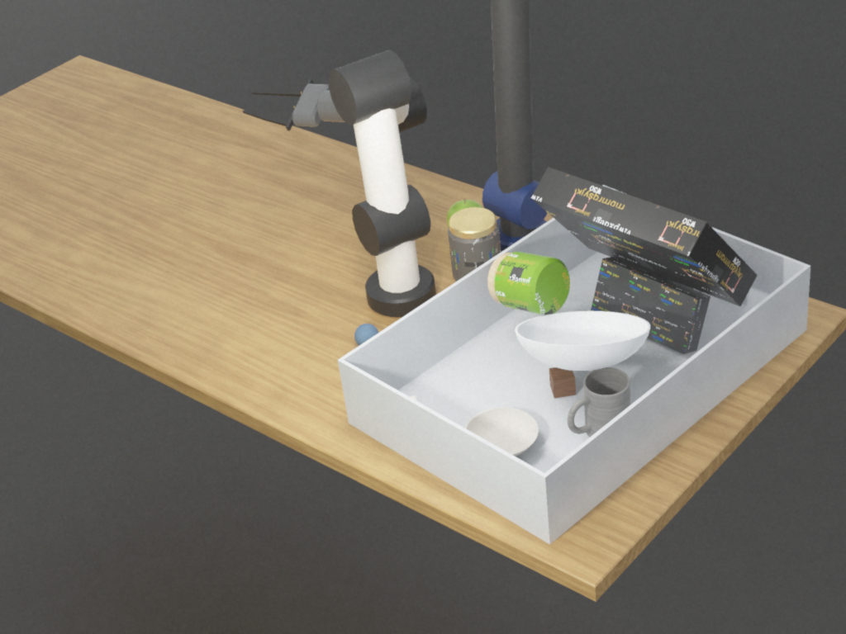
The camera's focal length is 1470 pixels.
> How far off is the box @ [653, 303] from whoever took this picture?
about 7.4 feet
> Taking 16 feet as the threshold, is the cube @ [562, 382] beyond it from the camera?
no
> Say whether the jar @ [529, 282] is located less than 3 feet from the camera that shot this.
no
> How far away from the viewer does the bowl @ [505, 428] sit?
about 7.0 feet
